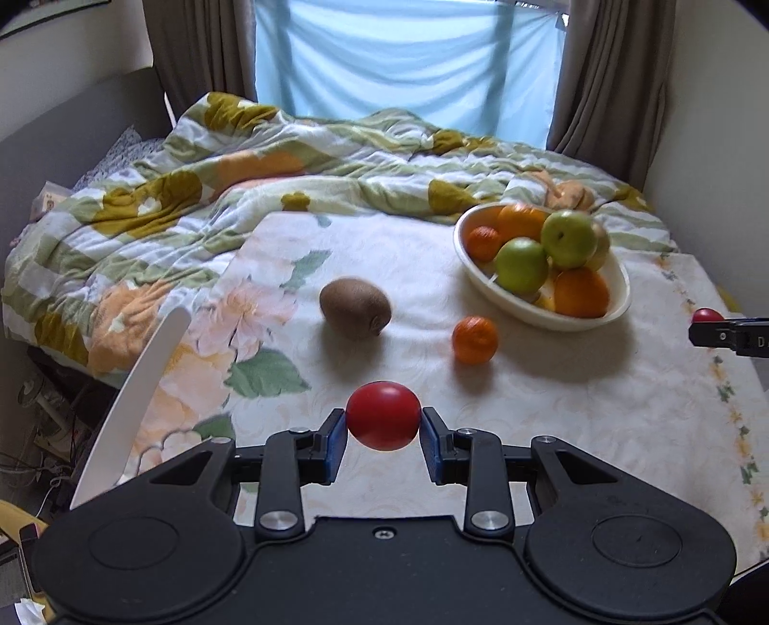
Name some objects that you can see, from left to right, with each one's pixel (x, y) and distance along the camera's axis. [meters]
floral bed comforter: [88, 285]; 0.601 m
gray pillow: [130, 147]; 0.927 m
brown kiwi: [355, 308]; 0.268 m
orange fruit: [475, 341]; 0.262 m
light blue curtain: [477, 67]; 1.138 m
orange fruit: [483, 243]; 0.341 m
orange fruit: [514, 220]; 0.350 m
green apple: [522, 266]; 0.304 m
green apple: [569, 237]; 0.272 m
orange fruit: [580, 293]; 0.281 m
green apple: [598, 258]; 0.316 m
white fruit bowl: [615, 275]; 0.331 m

